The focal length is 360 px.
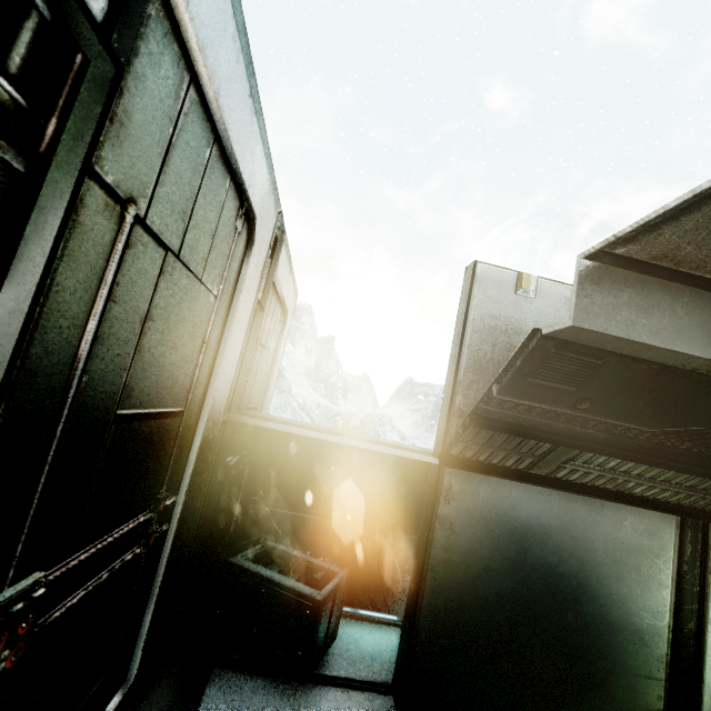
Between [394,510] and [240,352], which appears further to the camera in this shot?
[394,510]

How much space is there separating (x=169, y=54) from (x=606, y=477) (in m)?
2.66

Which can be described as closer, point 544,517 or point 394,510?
point 544,517

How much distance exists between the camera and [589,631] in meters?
2.12

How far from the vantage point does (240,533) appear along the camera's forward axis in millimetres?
3664

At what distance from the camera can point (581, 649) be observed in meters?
2.11

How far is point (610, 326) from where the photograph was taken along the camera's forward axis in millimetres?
1246

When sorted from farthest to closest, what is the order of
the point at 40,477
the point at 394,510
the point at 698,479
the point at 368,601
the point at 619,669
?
the point at 394,510 → the point at 368,601 → the point at 619,669 → the point at 698,479 → the point at 40,477

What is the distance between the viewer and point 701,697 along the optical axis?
2.14 m

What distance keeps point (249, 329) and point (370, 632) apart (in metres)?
2.36

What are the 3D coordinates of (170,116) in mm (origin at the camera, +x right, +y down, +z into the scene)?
(-477, -618, 917)

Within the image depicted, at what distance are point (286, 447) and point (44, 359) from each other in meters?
2.62

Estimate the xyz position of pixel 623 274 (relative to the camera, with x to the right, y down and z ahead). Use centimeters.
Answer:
(96, -29, 128)

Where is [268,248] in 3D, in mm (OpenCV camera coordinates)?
(-528, -648, 2150)

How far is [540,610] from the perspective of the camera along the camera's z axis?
211cm

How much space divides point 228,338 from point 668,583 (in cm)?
302

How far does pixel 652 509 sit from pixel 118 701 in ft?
9.77

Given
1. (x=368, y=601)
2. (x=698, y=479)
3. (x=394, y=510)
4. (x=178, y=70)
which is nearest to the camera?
(x=178, y=70)

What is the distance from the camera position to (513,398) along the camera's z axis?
65.4 inches

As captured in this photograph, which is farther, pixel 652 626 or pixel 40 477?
pixel 652 626

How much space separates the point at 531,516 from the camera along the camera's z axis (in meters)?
2.18

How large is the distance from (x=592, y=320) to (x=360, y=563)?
3.49 meters

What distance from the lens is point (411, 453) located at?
7.09ft
